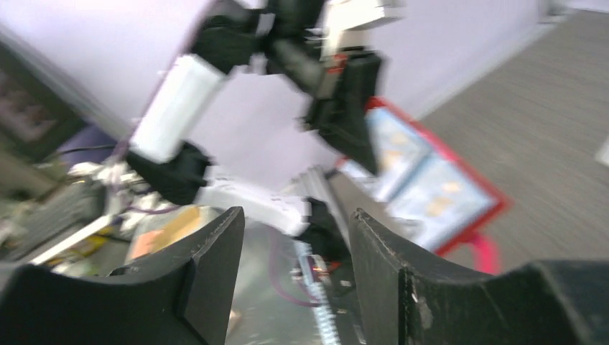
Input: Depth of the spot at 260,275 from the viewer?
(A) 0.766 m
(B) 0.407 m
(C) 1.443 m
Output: (A)
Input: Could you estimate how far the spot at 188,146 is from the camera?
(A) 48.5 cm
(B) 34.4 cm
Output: (A)
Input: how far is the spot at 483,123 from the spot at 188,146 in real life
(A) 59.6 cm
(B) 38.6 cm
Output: (A)
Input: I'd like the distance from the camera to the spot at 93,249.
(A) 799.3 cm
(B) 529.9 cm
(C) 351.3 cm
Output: (C)
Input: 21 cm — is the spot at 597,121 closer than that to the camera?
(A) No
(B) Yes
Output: (A)
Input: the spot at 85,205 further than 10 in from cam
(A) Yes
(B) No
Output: (A)
